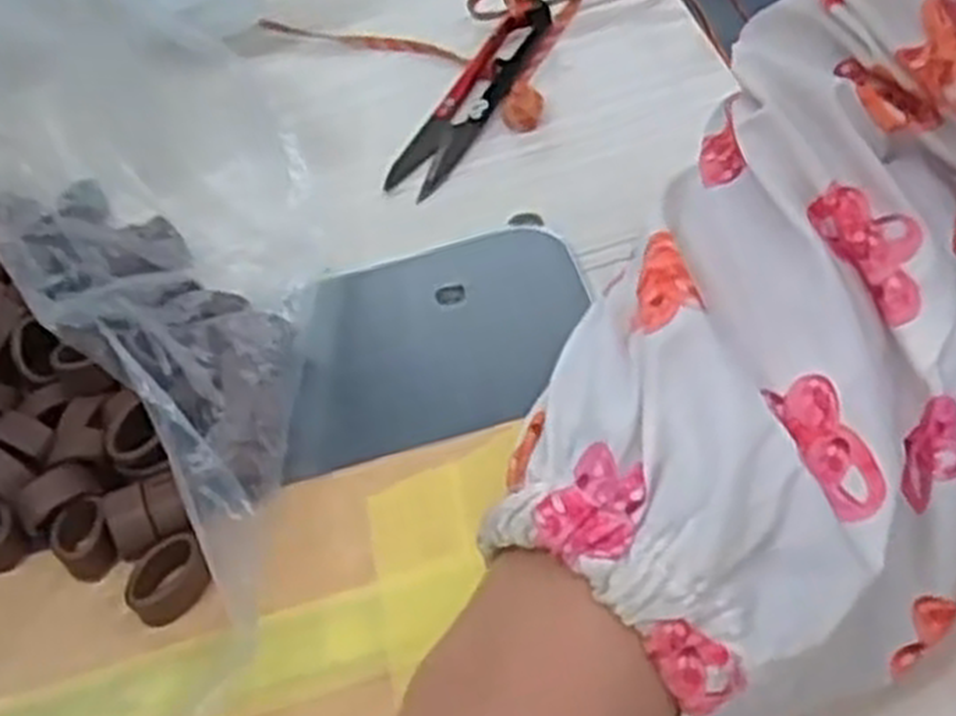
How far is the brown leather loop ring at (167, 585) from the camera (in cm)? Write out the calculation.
Edge pixels: (129, 608), (199, 545)
True size ≈ 2.3 cm
Apparent size = sqrt((199 - 129)^2 + (608 - 545)^2) = 94 px
Focal length ≈ 1090 px
Depth = focal length * true size / apparent size = 1090 * 2.3 / 94 = 26.7 cm
